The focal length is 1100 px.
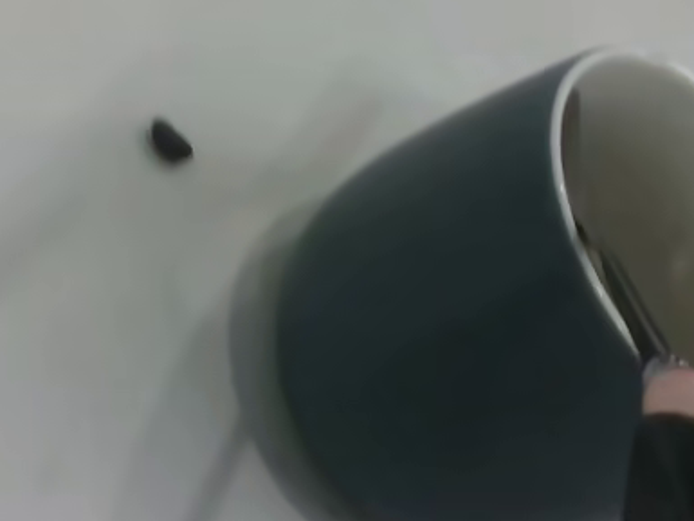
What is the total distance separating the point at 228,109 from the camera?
0.913ft

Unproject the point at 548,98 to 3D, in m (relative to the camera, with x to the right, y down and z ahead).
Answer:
(0.037, -0.029, 0.201)

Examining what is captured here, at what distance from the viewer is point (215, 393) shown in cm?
24.5

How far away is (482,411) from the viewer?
20.5cm

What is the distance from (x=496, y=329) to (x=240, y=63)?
12.4 cm

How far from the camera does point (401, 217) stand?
0.21 m

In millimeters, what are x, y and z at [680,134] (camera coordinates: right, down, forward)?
(72, -27, 241)

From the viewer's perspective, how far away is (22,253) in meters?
0.23

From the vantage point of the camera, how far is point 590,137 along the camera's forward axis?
24.2 cm

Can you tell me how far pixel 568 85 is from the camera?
0.670 feet

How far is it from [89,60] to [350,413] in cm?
10.4

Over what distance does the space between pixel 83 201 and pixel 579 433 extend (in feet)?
0.38

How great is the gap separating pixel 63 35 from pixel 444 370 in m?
0.12

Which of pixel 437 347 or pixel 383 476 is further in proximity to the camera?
pixel 383 476

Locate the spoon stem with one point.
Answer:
(628, 307)

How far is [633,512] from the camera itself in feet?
0.41

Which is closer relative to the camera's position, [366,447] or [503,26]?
[366,447]

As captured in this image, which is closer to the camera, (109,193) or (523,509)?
(523,509)
